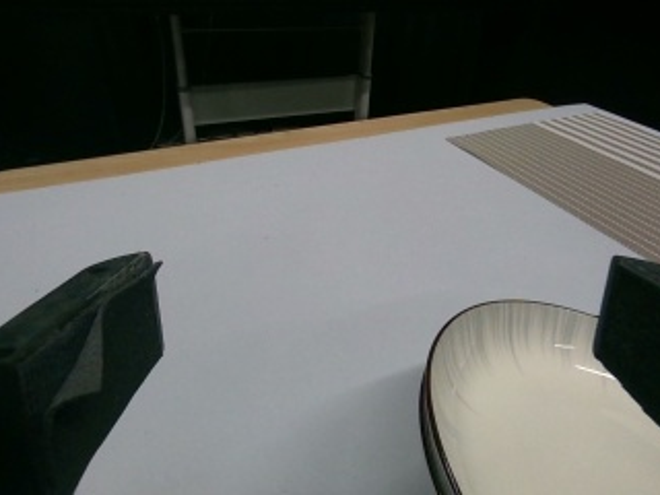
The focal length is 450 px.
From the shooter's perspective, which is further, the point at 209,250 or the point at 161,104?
the point at 161,104

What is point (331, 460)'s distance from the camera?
0.21m

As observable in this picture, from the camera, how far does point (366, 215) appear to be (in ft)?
1.29

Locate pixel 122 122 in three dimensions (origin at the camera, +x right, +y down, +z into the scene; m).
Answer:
(-0.746, -0.449, 1.613)

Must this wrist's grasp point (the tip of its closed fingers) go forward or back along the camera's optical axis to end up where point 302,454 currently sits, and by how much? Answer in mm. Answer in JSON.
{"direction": "forward", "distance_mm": 100}

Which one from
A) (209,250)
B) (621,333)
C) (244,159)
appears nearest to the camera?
(621,333)

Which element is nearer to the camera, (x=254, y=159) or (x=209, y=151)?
(x=254, y=159)

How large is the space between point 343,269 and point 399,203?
0.374 feet

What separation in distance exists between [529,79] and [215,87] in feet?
3.58

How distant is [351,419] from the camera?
0.756 feet

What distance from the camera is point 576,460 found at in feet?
0.68

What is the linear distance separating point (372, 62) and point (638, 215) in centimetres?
168.7

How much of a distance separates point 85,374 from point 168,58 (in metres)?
1.79

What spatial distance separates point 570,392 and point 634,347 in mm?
179

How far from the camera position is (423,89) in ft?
6.08

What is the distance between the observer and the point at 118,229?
36.1 centimetres

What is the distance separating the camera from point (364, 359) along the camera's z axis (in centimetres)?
26.3

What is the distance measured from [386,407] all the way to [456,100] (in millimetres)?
1731

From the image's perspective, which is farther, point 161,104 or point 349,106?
point 349,106

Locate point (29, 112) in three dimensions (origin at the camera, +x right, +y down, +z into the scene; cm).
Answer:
(-102.8, -46.3, 153.2)

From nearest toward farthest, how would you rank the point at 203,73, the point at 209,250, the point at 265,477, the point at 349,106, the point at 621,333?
the point at 621,333 < the point at 265,477 < the point at 209,250 < the point at 203,73 < the point at 349,106

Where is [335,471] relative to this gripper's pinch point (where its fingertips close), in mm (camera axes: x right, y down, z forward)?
(-8, 97, 95)

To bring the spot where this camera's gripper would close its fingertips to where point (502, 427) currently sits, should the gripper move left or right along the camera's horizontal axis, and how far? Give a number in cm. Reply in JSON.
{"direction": "right", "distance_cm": 7.2}

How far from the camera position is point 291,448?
21.6cm

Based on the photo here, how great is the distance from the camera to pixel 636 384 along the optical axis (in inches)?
3.28

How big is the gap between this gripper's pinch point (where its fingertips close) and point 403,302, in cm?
19.8

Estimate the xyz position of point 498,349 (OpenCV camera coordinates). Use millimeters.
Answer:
(87, 53, 229)
